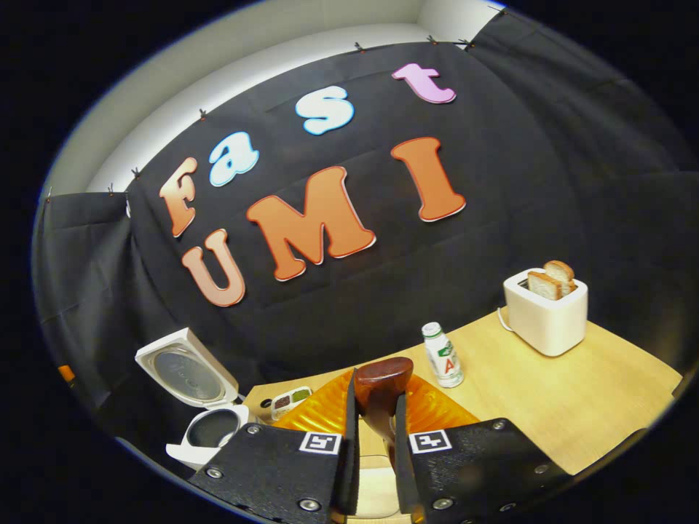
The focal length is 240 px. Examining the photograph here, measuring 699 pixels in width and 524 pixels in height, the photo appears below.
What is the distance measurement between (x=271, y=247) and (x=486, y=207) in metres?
0.678

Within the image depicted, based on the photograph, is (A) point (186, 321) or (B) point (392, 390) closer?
(B) point (392, 390)

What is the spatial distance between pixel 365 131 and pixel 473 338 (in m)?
0.756

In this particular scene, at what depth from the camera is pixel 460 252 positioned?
643 millimetres

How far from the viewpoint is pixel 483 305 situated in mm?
665

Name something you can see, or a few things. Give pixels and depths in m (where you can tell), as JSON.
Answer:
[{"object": "toaster", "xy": [547, 307], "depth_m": 0.304}, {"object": "tabletop", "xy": [582, 397]}, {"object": "rice cooker", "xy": [207, 429]}, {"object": "bottle", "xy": [443, 355], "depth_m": 0.393}, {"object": "wooden spoon", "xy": [381, 380], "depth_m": 0.092}]

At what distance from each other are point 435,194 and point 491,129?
0.354 meters

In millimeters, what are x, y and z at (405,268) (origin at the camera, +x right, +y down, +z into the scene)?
(166, 23, 676)

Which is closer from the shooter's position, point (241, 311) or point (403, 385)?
point (403, 385)

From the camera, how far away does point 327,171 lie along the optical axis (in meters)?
0.643

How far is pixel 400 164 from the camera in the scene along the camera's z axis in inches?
24.20

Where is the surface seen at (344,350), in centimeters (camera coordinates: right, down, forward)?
(-2.5, 35.0, 76.7)

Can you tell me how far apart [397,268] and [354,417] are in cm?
61.7

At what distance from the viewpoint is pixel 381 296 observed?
2.313 ft

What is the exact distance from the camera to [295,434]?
2.45 inches

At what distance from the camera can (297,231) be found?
0.691 meters

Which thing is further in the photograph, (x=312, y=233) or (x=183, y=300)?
(x=183, y=300)

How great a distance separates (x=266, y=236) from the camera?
708 mm
